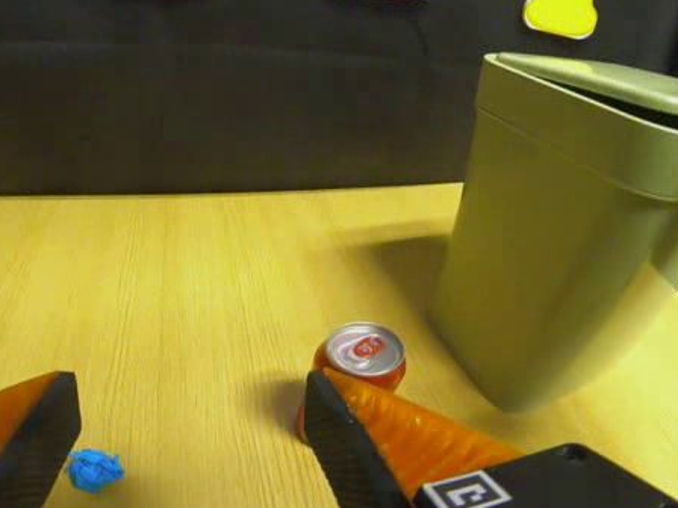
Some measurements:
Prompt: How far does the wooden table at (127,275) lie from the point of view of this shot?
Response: 19.2 inches, roughly.

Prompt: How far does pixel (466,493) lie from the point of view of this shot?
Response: 3.6 inches, roughly.

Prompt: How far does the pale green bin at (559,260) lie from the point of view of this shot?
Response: 12.9 inches, roughly.

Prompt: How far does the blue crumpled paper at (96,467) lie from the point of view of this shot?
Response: 11.3 inches, roughly.

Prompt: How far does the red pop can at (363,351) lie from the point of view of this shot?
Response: 12.5 inches, roughly.

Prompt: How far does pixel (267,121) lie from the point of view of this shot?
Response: 22.5 inches, roughly.

